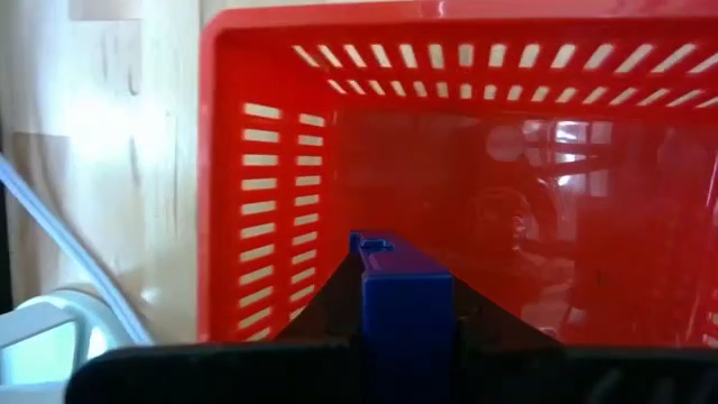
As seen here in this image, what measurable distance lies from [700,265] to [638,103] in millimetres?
53

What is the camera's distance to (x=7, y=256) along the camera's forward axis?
0.650ft

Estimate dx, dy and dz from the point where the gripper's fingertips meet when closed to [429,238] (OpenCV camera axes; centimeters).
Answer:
(1.4, -0.7, 2.1)

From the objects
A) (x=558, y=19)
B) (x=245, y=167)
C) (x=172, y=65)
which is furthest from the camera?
(x=172, y=65)

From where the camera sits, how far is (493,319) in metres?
0.068

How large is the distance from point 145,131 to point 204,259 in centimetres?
11.2

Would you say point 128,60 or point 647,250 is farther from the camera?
point 128,60

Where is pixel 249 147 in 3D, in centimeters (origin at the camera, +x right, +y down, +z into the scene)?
(-3.0, -1.6, 9.7)

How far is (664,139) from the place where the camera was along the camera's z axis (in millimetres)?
106

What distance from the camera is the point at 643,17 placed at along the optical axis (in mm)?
61

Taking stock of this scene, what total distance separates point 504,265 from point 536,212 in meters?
0.021

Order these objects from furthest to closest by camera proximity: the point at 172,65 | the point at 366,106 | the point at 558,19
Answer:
1. the point at 172,65
2. the point at 366,106
3. the point at 558,19

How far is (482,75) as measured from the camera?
9.2 cm

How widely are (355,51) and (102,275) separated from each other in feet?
0.573

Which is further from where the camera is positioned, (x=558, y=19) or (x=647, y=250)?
(x=647, y=250)

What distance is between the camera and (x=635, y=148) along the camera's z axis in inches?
4.26

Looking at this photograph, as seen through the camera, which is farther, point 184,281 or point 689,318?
point 184,281

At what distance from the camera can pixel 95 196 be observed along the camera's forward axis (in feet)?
0.589

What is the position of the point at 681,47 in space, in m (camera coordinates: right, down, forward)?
(0.062, -0.031, 0.070)

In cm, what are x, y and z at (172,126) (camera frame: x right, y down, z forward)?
(-8.5, -3.5, 16.1)

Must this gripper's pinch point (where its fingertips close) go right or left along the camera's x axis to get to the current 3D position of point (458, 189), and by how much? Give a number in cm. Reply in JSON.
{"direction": "right", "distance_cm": 2.3}

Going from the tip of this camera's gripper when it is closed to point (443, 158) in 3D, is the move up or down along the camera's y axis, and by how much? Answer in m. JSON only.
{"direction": "up", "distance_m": 0.035}

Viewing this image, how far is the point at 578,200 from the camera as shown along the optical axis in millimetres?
114

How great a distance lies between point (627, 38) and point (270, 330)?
0.379ft

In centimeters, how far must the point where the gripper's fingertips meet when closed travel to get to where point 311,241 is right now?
3.6

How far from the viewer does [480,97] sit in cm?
10.9

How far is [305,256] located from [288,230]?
1.5 cm
